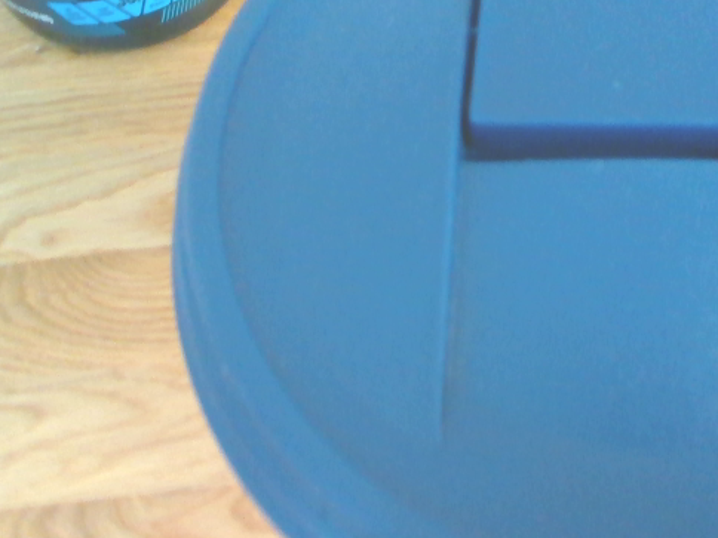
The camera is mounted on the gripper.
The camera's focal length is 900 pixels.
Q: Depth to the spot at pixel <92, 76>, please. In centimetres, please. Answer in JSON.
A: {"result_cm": 41.2}
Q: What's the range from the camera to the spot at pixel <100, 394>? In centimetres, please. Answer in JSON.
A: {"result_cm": 34.6}
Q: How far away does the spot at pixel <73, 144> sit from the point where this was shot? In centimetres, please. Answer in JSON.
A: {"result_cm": 39.8}
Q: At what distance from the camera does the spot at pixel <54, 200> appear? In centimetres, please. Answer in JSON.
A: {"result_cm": 38.7}
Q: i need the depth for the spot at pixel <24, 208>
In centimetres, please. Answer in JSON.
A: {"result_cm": 38.7}
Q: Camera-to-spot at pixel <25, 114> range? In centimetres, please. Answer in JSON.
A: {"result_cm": 40.8}
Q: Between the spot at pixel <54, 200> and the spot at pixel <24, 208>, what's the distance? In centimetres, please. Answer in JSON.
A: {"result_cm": 1.3}
